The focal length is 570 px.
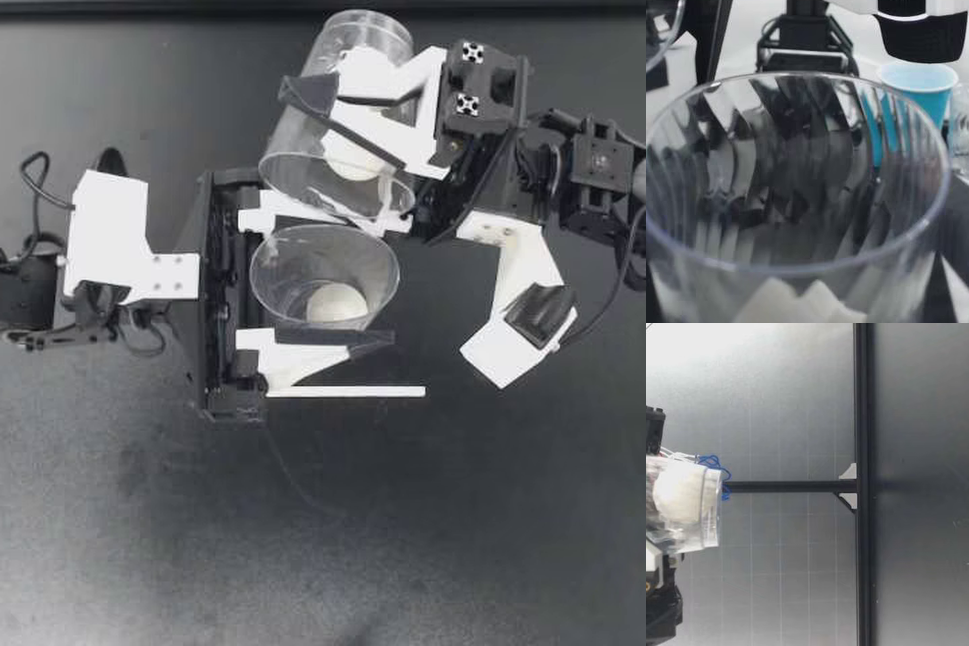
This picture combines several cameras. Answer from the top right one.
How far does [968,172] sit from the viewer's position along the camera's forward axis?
67.8cm

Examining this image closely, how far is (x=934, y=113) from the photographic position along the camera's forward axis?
2.127 feet

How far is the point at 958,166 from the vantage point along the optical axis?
0.689 m

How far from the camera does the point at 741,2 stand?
85.5 centimetres

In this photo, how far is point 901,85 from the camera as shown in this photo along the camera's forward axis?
2.208 feet

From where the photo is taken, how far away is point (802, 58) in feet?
1.843

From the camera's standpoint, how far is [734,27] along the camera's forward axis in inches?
34.46
